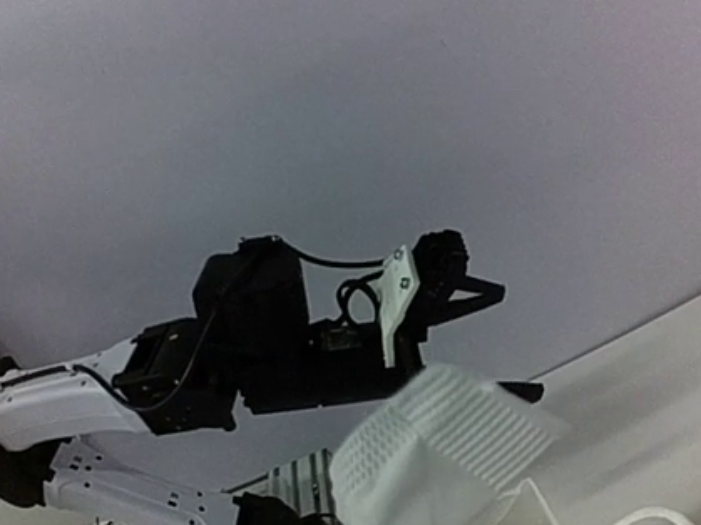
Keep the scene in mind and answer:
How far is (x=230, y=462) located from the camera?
2.481ft

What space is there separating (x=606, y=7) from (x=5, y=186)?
0.658 m

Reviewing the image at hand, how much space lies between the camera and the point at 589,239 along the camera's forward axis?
0.640 m

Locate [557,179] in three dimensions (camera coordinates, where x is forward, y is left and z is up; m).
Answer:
(0.601, -0.227, 0.092)

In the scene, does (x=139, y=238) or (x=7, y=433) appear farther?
(x=139, y=238)

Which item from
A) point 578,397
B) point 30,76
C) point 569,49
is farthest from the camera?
point 578,397

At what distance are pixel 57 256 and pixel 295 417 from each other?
35.7 centimetres

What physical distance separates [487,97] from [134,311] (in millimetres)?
446

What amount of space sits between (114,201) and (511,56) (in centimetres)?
42.8

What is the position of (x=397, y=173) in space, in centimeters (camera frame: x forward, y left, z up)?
(58.0, -4.7, 9.1)

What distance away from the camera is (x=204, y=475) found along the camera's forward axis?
2.503ft

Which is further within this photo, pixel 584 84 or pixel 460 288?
pixel 584 84

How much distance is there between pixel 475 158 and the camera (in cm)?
58.1

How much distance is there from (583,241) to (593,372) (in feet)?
0.572

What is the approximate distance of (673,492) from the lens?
0.491 m

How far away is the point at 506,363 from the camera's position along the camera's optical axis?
707 mm

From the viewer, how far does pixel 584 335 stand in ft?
2.305

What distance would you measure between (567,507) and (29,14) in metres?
0.745

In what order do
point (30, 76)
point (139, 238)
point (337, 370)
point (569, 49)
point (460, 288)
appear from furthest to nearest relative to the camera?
point (139, 238)
point (569, 49)
point (30, 76)
point (460, 288)
point (337, 370)

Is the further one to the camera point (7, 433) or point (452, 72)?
point (452, 72)

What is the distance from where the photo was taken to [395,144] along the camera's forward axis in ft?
1.858

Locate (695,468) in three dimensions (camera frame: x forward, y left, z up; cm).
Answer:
(49.9, -35.8, -21.6)

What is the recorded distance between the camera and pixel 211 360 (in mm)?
385
